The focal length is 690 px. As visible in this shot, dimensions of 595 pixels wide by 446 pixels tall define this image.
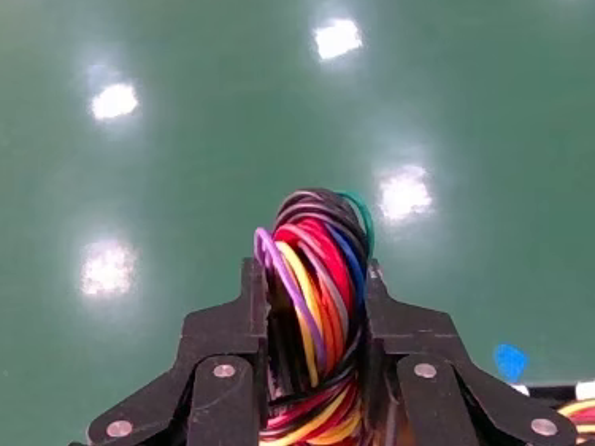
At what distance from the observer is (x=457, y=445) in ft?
0.314

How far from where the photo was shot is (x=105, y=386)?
0.340m

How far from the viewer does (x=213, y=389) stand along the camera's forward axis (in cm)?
10.7

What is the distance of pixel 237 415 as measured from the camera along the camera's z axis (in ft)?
0.331
